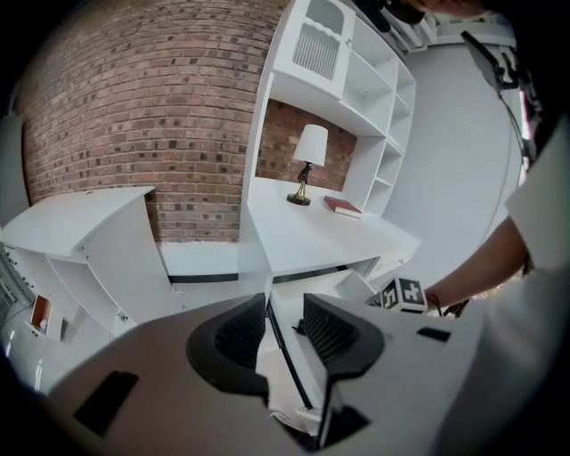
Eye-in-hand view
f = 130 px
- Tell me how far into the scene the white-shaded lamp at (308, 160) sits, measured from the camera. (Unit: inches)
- The image puts the white-shaded lamp at (308, 160) at a depth of 21.8 inches.
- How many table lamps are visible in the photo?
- There is one table lamp.
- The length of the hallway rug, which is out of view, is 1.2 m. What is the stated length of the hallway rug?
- 1.2 m
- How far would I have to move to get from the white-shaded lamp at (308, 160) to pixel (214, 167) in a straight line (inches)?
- Pixel (214, 167) lies at a distance from the white-shaded lamp at (308, 160) of about 20.1 inches.
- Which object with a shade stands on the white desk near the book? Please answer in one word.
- Lamp
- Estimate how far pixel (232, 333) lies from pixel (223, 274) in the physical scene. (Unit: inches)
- The Euclidean distance from pixel (223, 274) to pixel (232, 333) measures 42.1 inches.
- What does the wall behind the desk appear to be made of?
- The wall appears to be made of brick.
